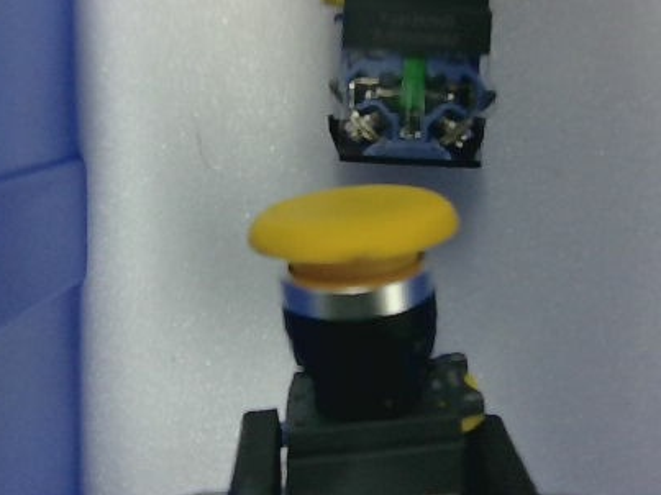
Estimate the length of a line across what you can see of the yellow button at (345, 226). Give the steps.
True size ≈ 3.9 cm
Edge pixels: (253, 226), (456, 226)
Size in the image = 456 - 253 = 203 px
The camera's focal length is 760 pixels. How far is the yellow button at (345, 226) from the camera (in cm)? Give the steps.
Depth = focal length · true size / size in the image = 760 · 3.9 / 203 = 14.6 cm
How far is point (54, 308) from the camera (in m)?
0.189
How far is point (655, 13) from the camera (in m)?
0.196
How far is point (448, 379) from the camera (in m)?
0.150
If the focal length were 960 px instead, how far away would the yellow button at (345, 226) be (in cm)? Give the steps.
Depth = focal length · true size / size in the image = 960 · 3.9 / 203 = 18.4 cm
